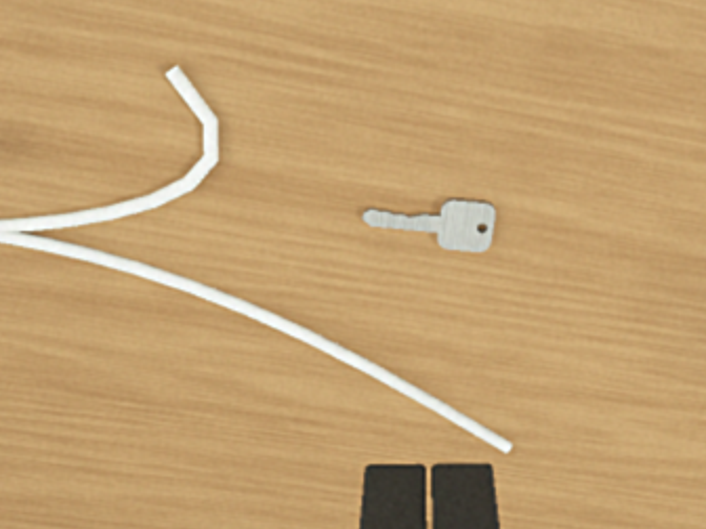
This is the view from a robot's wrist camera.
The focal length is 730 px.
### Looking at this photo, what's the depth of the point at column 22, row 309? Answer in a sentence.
It's roughly 28.9 cm from the lens.

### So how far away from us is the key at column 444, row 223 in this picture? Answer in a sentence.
It's roughly 25.2 cm from the lens.

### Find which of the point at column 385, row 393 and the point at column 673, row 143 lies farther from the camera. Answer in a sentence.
The point at column 385, row 393 sits farther back.

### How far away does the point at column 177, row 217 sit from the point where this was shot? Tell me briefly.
Depth: 26.4 cm.

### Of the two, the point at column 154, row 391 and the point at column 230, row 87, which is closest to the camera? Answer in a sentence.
I'd say the point at column 230, row 87.

